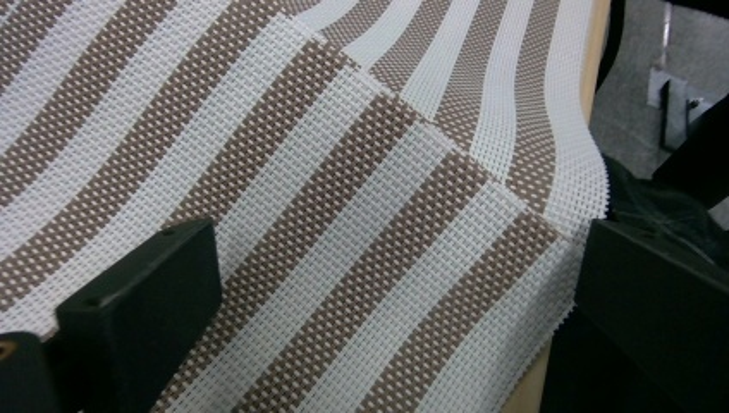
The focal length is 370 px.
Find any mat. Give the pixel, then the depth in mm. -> (361, 214), 106 mm
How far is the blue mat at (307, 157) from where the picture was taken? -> Not in view
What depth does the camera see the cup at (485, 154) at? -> No cup in view
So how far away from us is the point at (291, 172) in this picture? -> 106 mm
